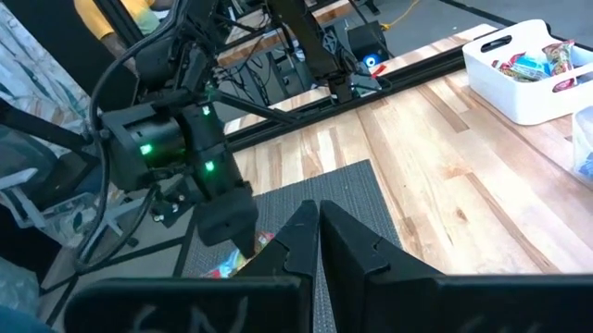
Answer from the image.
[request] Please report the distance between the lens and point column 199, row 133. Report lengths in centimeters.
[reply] That's 31.8 cm.
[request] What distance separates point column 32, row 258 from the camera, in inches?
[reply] It's 82.9 in away.
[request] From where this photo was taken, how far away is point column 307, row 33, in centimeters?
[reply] About 57.1 cm.
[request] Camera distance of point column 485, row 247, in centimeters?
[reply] It's roughly 35.5 cm from the lens.
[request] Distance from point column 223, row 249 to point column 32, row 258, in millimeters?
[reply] Somewhere around 2399 mm.
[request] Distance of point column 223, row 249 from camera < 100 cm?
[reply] Yep
